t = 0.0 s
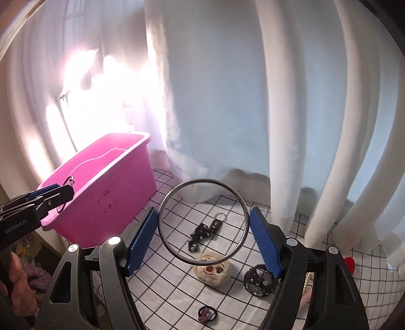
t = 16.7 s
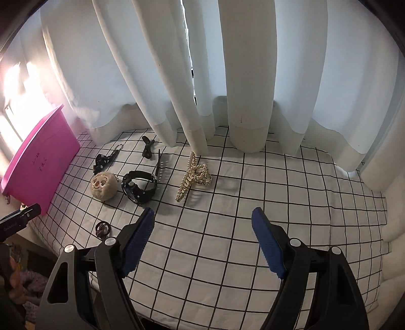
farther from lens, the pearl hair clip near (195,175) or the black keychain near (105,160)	the black keychain
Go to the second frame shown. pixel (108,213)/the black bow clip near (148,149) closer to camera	pixel (108,213)
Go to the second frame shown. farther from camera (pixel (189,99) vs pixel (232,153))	pixel (232,153)
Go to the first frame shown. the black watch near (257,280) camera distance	20.7 cm
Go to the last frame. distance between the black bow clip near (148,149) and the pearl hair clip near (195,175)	16.2 cm
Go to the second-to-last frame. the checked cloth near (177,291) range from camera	24.3 cm
